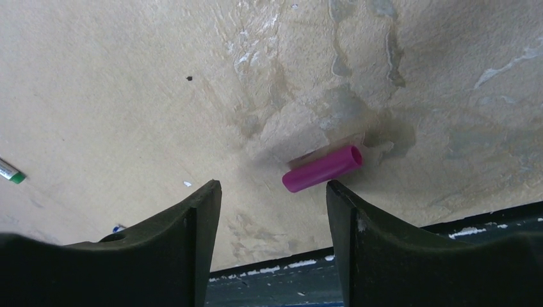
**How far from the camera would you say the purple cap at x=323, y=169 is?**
136 mm.

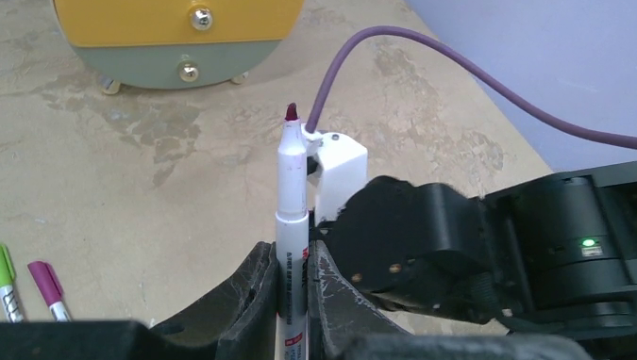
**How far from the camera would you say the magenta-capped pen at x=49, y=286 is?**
340 mm.

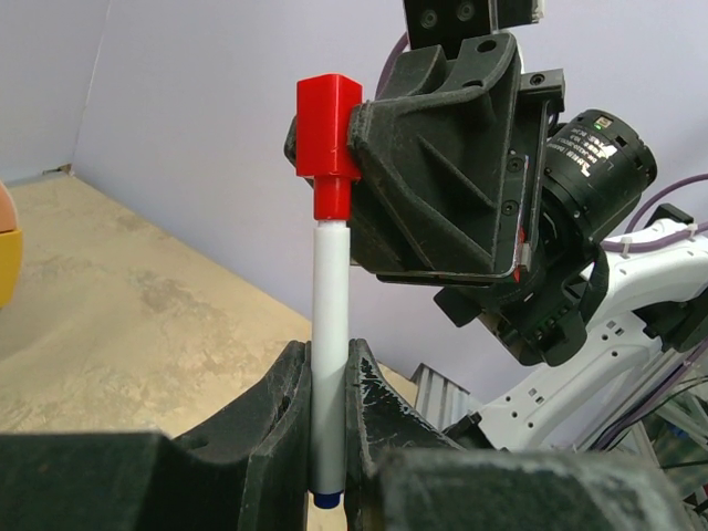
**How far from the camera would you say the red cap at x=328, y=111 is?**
111 mm.

